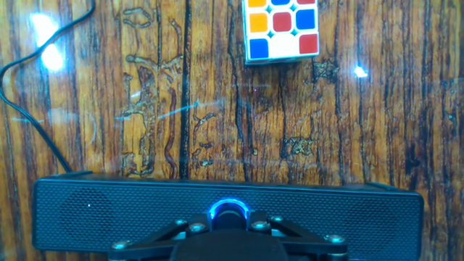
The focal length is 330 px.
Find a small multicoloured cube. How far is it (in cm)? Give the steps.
Location: (280, 30)
Opposite edges: (244, 32), (317, 29)
Span in pixels = √((317 - 244)² + (32 - 29)²) = 73 px
True span ≈ 5.6 cm
Distance = focal length × true span / span in pixels = 330 × 5.6 / 73 = 25.3 cm
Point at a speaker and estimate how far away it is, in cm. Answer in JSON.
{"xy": [98, 209], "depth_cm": 26.3}
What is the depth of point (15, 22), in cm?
30.5
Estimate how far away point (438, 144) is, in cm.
32.0
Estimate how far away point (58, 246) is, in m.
0.265
